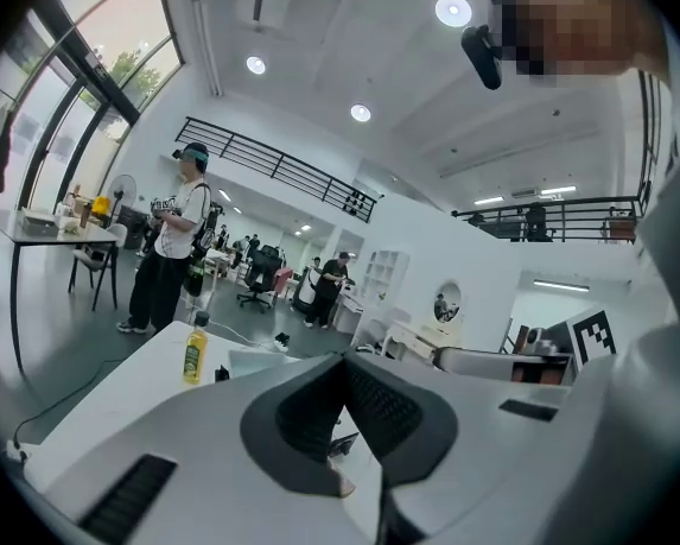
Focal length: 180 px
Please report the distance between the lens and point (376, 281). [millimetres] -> 3430 millimetres.
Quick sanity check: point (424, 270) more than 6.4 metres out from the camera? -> No.
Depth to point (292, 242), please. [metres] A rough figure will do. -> 5.68 metres.
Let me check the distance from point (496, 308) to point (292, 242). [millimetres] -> 5420 millimetres.
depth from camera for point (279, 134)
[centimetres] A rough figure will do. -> 388 centimetres.
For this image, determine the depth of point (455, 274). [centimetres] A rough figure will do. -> 229 centimetres.
